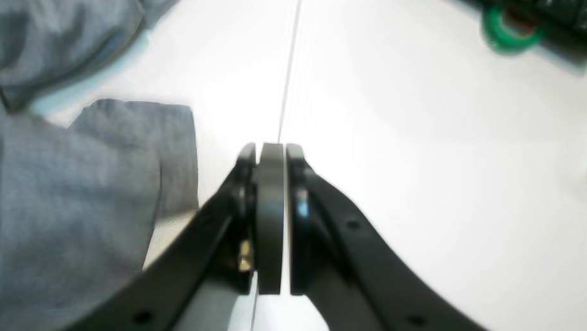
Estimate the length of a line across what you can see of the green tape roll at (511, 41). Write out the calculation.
Actual span ≈ 4.6 cm
Edges: (483, 19), (530, 46)
Span in pixels = √((530 - 483)² + (46 - 19)²) = 54 px
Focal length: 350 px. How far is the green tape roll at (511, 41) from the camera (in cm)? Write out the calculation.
Distance from the camera = focal length × actual span / span in pixels = 350 × 4.6 / 54 = 29.8 cm
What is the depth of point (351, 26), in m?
0.279
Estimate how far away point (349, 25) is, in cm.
27.9
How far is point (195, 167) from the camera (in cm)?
24.1
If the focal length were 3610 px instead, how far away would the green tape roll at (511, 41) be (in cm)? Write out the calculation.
Distance from the camera = focal length × actual span / span in pixels = 3610 × 4.6 / 54 = 307.5 cm
